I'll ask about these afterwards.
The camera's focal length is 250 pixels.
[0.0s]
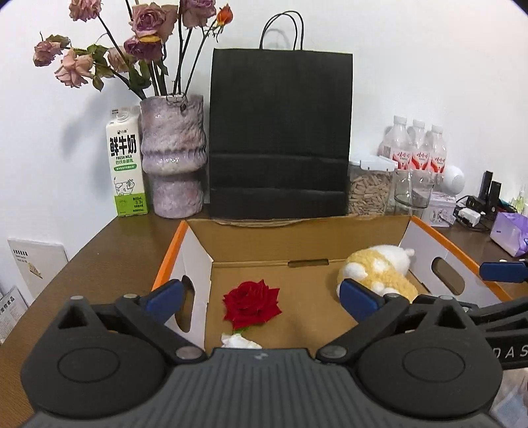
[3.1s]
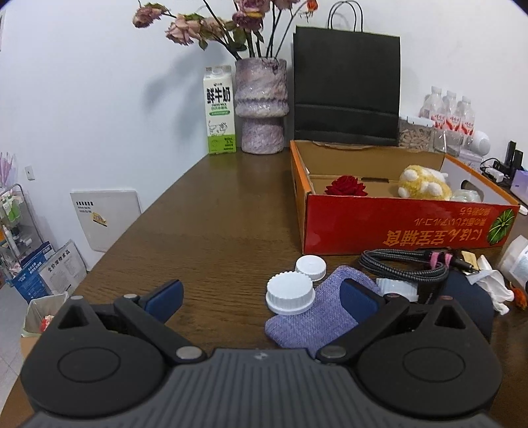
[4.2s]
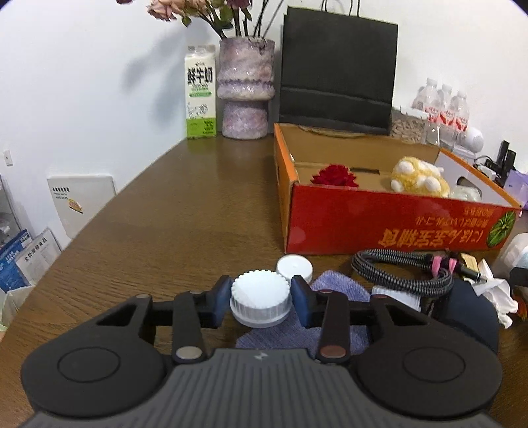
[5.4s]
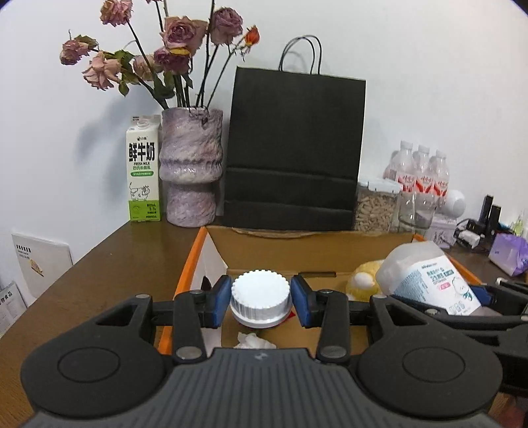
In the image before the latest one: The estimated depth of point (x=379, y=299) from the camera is 9.1 cm.
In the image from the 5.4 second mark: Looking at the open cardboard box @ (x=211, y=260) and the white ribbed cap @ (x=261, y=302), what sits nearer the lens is the white ribbed cap.
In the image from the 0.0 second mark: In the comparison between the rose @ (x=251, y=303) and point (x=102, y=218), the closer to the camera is the rose @ (x=251, y=303).
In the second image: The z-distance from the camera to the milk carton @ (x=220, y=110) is 57.4 cm.
